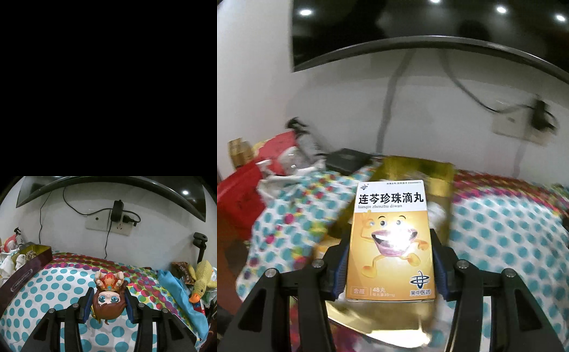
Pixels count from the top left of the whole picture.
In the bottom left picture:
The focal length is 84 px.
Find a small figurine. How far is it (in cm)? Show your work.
Position in the image: (108, 298)
Edge pixels: (93, 296), (125, 298)
Apparent size = sqrt((125 - 93)^2 + (298 - 296)^2) = 32 px
Actual size: about 3.8 cm
Depth = focal length * actual size / apparent size = 84 * 3.8 / 32 = 10.0 cm
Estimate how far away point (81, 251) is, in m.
0.35
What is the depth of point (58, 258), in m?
0.30
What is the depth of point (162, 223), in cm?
23.4
